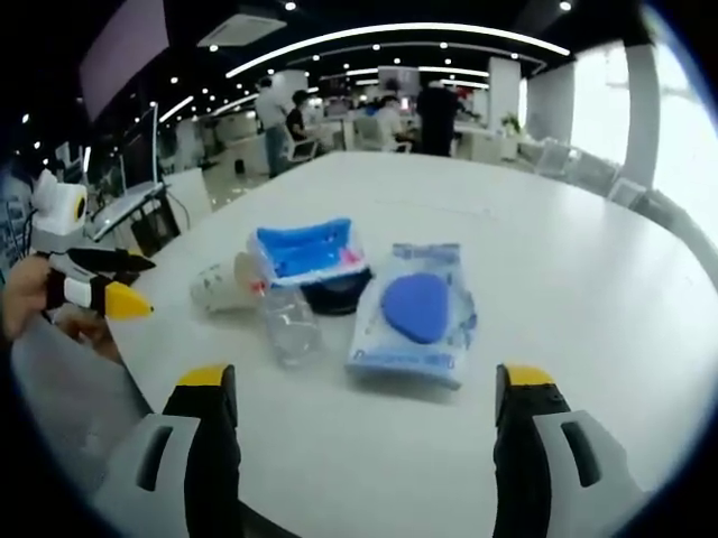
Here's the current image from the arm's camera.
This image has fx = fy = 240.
Report the point-to-point distance between the wipes pack at <413, 312> and pixel <353, 395>. Answer: Approx. 107 millimeters
Of pixel <202, 164> and the wipes pack at <413, 312>, which sits deeper in the scene? Answer: Pixel <202, 164>
Length of the straight line joining pixel <202, 164> and pixel <397, 64>? Answer: Approx. 4997 millimeters
Compute the norm of the vector from pixel <233, 250> to pixel <201, 377>. Answer: Approx. 377 millimeters
Range to pixel <233, 250>? Answer: Approx. 406 millimeters
does the camera sit more than 30 millimeters from pixel <201, 377>
(yes/no) Answer: Yes
What's the depth to pixel <465, 242>? Answer: Approx. 379 millimeters
Quick one: pixel <397, 64> or pixel <353, 395>, which is farther out from the camera? Answer: Pixel <397, 64>
